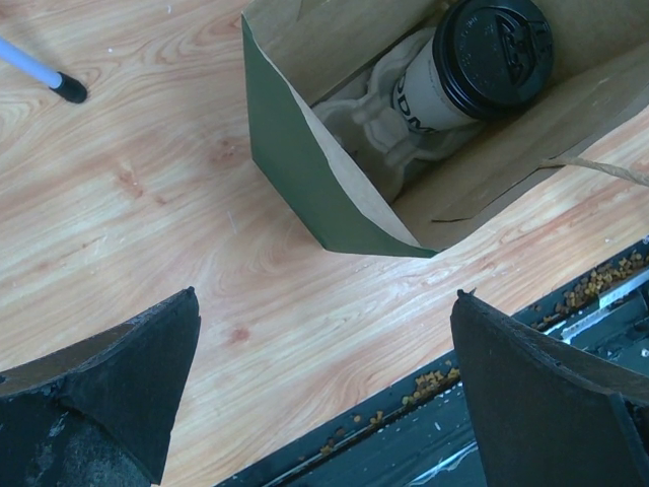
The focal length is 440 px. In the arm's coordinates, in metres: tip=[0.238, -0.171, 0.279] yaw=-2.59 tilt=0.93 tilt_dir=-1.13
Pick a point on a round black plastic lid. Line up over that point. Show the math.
Round black plastic lid: pixel (493, 48)
Spot straight below the gripper: (282, 272)
Gap right in the picture ≈ 0.134 m
Gap up in the picture ≈ 0.160 m
Picture right, in the arm's axes = (cos(yaw), sin(yaw)) = (cos(-2.59), sin(-2.59)) = (-0.852, -0.524)
Picture up, in the arm's axes = (-sin(yaw), cos(yaw)) = (0.524, -0.852)
Move = gap right × picture right + gap up × picture up = 0.134 × (-0.852, -0.524) + 0.160 × (0.524, -0.852) = (-0.030, -0.207) m
Target = tip + move = (0.238, -0.171) + (-0.030, -0.207) = (0.208, -0.378) m
Distance to move = √((-0.030)² + (-0.207)²) = 0.209 m
Lined up before moving (within 0.02 m)? 0.209 ≥ 0.02, so no
